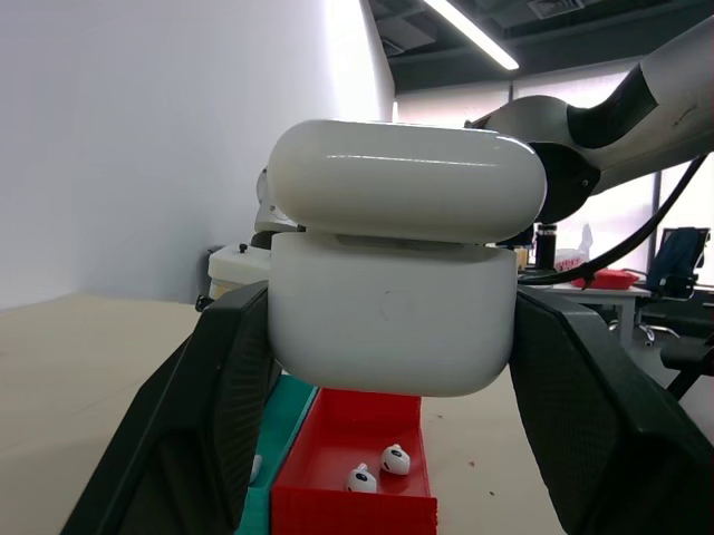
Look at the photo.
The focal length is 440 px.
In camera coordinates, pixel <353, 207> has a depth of 78 mm.
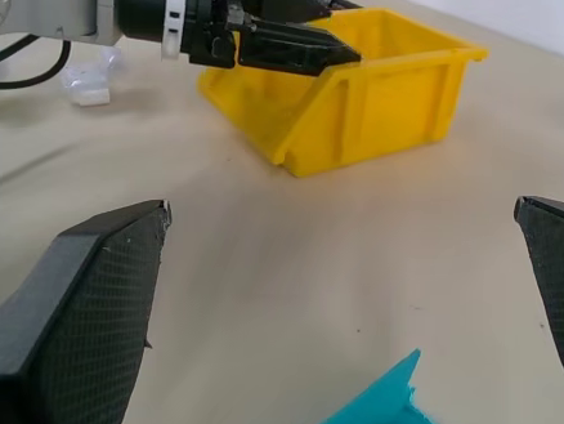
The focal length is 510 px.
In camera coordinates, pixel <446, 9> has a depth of 766 mm.
